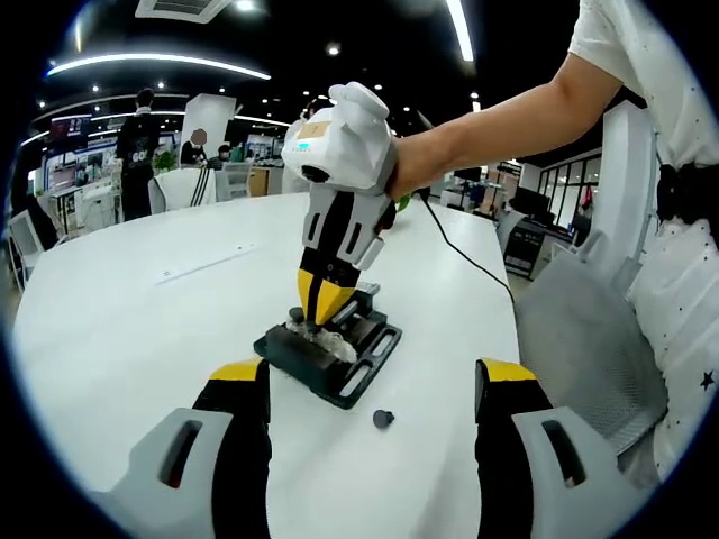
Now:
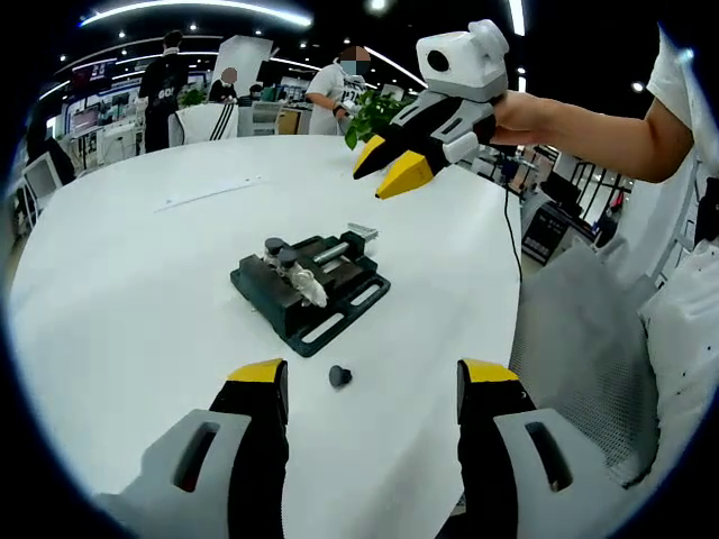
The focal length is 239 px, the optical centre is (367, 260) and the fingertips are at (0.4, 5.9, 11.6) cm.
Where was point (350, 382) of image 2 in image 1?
[393, 422]
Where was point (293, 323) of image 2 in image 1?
[333, 383]
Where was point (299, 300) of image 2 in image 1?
[334, 361]
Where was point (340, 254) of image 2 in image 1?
[353, 312]
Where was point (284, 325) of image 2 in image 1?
[324, 385]
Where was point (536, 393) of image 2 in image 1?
[551, 394]
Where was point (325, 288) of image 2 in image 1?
[353, 345]
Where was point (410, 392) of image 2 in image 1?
[444, 420]
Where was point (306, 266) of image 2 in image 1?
[331, 329]
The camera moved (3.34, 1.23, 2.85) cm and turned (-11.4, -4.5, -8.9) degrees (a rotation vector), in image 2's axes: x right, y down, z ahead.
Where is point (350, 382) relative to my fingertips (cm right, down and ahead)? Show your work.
In image 1: (393, 422)
Lens distortion: noticeable, but triangulation still works here
With the camera's turn undone = (393, 422) rotated by (11.4, 4.5, 8.9) degrees = (389, 364)
Disparity in x = 389 − 350 = 39 px
Pixels from centre = 389 − 367 = 22 px
Depth = (focal length × move right − pixels from centre × move ahead) ÷ disparity = (239 × 3.34 − 22 × 2.85) ÷ 39 = (798.26 − 62.7) ÷ 39 = 735.56 ÷ 39 = 18.9 cm
Right of the camera ≈ -1.5 cm
Down from the camera ≈ 10.7 cm
Offset = (right, down, depth) − fingertips = (-1.5, 10.7, 18.9) − (0.4, 5.9, 11.6) = (-1.9, 4.8, 7.3) cm
Would closing now pinch that exact spot? no
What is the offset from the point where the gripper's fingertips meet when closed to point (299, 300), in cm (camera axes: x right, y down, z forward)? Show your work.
In image 1: (334, 361)
Lens distortion: small
With the camera's turn undone = (334, 361) rotated by (11.4, 4.5, 8.9) degrees = (344, 304)
Disparity in x = 344 − 299 = 45 px
Pixels from centre = 344 − 367 = -23 px
Depth = (focal length × move right − pixels from centre × move ahead) ÷ disparity = (239 × 3.34 − (-23) × 2.85) ÷ 45 = (798.26 − (-65.55)) ÷ 45 = 863.81 ÷ 45 = 19.2 cm
Right of the camera ≈ -5.7 cm
Down from the camera ≈ 3.3 cm
Offset = (right, down, depth) − fingertips = (-5.7, 3.3, 19.2) − (0.4, 5.9, 11.6) = (-6.1, -2.6, 7.6) cm
Would closing now pinch that exact spot? no
